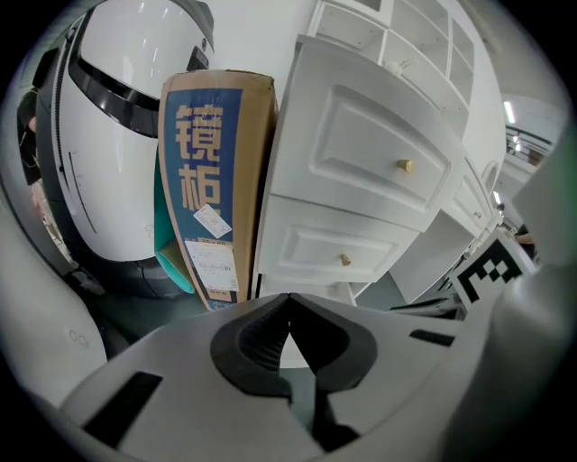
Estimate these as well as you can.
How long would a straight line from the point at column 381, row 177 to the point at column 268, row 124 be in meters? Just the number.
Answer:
0.188
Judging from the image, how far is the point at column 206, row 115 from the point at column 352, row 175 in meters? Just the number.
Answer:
0.215
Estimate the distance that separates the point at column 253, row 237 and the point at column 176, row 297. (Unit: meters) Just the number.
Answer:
0.451
